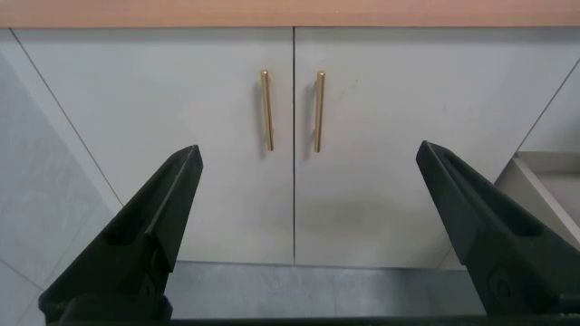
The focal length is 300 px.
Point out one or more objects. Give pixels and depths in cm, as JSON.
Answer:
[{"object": "cabinet doors", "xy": [181, 136], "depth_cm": 49.3}]

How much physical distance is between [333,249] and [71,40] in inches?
25.73

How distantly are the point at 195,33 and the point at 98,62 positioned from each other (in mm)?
150

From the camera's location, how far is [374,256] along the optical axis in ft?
2.530

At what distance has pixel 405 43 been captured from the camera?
38.3 centimetres

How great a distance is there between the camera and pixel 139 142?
50.4cm

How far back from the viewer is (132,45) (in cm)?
38.7

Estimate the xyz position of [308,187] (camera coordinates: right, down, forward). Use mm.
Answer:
(38, 43, 581)

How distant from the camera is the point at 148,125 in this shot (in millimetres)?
479

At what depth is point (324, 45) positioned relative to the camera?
1.261 feet

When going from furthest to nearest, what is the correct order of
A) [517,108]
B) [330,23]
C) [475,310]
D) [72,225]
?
[475,310] → [72,225] → [517,108] → [330,23]

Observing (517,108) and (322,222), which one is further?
(322,222)

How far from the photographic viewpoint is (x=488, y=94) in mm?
438

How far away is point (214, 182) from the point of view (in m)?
0.571

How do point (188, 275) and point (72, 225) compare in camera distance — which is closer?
point (72, 225)

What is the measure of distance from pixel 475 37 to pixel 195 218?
1.956ft

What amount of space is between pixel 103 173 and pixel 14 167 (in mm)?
139

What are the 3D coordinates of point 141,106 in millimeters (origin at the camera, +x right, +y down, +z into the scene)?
(-226, -91, 454)
